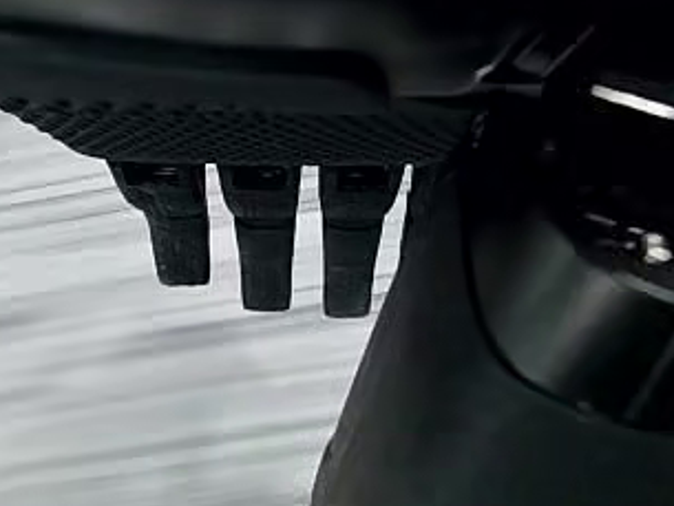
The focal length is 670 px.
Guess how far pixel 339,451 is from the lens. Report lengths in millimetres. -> 77 millimetres
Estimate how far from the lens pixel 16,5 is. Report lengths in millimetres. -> 48 millimetres
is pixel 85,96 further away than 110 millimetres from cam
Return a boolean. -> False
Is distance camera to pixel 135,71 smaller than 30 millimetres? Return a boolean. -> False
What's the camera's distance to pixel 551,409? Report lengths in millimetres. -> 53 millimetres
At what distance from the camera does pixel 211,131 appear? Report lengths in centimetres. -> 6.6 centimetres
